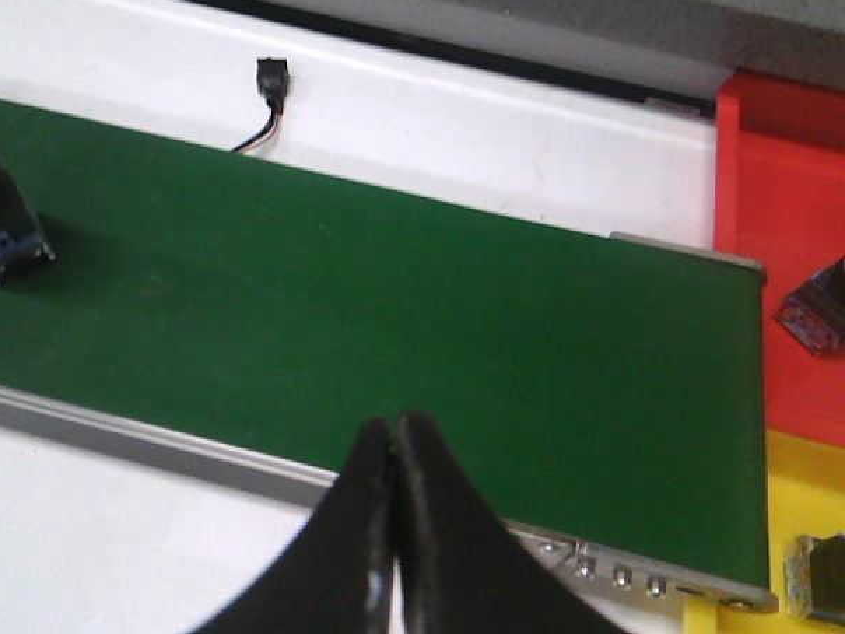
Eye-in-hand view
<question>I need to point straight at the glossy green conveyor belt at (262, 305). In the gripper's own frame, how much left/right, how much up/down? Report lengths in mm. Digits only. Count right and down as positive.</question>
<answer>-65, 52</answer>
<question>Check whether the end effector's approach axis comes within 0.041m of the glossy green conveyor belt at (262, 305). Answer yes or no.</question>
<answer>No.</answer>
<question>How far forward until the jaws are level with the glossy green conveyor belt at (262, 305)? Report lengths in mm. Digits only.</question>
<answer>199</answer>
